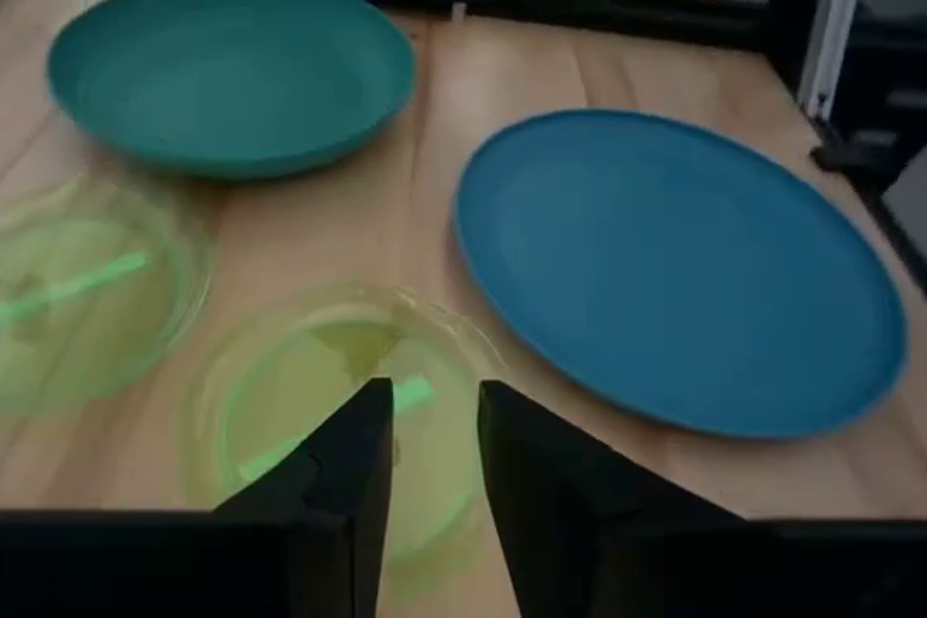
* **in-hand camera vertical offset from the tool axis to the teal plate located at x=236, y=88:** 7.4 centimeters up
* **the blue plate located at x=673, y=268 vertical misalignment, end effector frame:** 3.6 centimeters down
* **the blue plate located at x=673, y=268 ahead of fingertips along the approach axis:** 23.7 centimeters
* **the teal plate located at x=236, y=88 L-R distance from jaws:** 13.6 centimeters to the left
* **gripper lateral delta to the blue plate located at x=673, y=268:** 16.3 centimeters to the right
